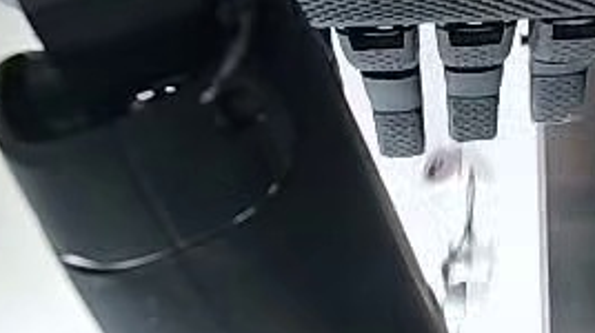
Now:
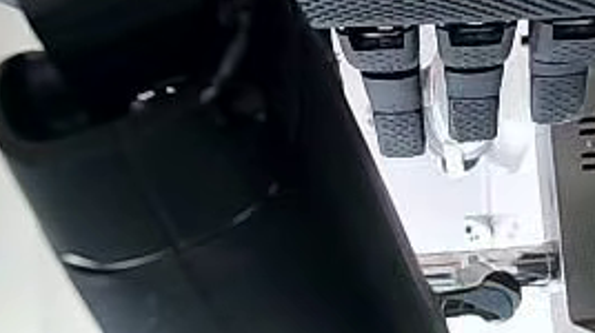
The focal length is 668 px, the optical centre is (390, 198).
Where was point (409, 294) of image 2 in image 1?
on the gripper
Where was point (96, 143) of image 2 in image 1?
on the gripper
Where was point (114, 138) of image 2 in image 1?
on the gripper
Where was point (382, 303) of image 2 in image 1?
on the gripper
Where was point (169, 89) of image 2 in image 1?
on the gripper
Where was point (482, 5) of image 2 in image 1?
on the gripper
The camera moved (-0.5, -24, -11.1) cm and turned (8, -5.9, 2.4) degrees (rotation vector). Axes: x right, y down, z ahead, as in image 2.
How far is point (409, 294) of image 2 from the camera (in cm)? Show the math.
In image 1: it moves with the camera, so can't triangulate
Depth by eye ~ 6.7 cm
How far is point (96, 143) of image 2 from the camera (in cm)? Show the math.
In image 1: it moves with the camera, so can't triangulate
Depth by eye ~ 5.1 cm
